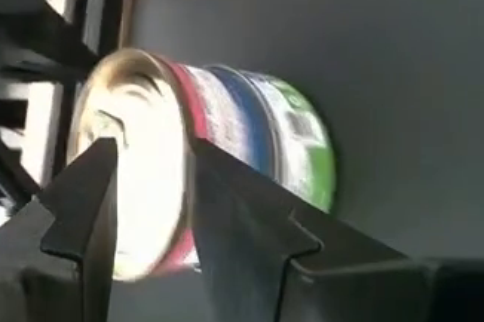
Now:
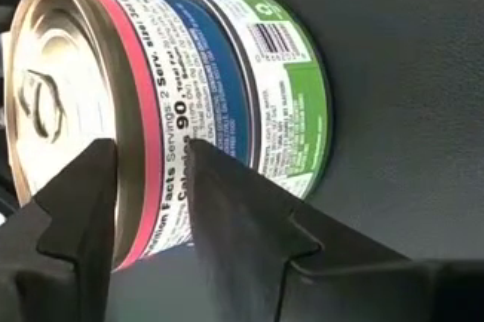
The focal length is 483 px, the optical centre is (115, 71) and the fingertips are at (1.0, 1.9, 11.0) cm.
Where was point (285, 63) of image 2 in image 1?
[306, 144]
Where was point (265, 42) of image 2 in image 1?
[293, 126]
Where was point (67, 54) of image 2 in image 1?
[137, 105]
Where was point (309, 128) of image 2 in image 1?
[317, 195]
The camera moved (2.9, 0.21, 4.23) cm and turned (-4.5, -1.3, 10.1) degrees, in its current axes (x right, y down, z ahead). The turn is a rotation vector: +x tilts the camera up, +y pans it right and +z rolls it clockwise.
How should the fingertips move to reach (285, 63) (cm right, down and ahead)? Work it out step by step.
In image 1: (306, 144)
Lens distortion: small
Corrected for the turn = (306, 144) rotated by (4.5, 1.3, -10.1) degrees = (324, 71)
Parallax in x = 324 - 285 = 39 px
Pixels from centre = 324 - 115 = 209 px
Depth = (focal length * move right - pixels from centre * move ahead) / parallax = (483 * 2.9 - 209 * 4.23) / 39 = (1400.7 - 884.07) / 39 = 516.63 / 39 = 13.2 cm
Right of the camera = (x - centre x) * depth / focal length = (285 - 115) * 13.2 / 483 = 4.6 cm
Down from the camera = (y - centre y) * depth / focal length = (63 - 71) * 13.2 / 483 = -0.2 cm
Offset = (right, down, depth) - fingertips = (4.6, -0.2, 13.2) - (1.0, 1.9, 11.0) = (3.6, -2.1, 2.2) cm
Between the fingers? no
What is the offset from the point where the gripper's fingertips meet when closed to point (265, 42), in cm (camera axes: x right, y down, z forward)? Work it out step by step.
In image 1: (293, 126)
Lens distortion: small
Corrected for the turn = (293, 126) rotated by (4.5, 1.3, -10.1) degrees = (309, 55)
Parallax in x = 309 - 265 = 44 px
Pixels from centre = 309 - 115 = 194 px
Depth = (focal length * move right - pixels from centre * move ahead) / parallax = (483 * 2.9 - 194 * 4.23) / 44 = (1400.7 - 820.62) / 44 = 580.08 / 44 = 13.2 cm
Right of the camera = (x - centre x) * depth / focal length = (265 - 115) * 13.2 / 483 = 4.1 cm
Down from the camera = (y - centre y) * depth / focal length = (42 - 71) * 13.2 / 483 = -0.8 cm
Offset = (right, down, depth) - fingertips = (4.1, -0.8, 13.2) - (1.0, 1.9, 11.0) = (3.1, -2.7, 2.2) cm
Between the fingers? no
